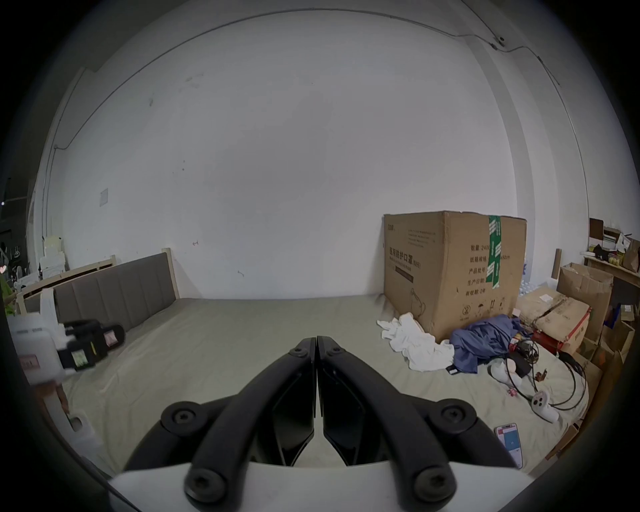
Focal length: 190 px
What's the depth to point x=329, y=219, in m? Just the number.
1.118
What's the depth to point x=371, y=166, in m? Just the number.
1.053
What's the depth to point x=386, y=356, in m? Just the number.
0.582
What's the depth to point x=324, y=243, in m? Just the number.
1.145
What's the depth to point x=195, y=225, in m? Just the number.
1.124
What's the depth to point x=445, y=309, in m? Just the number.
0.562
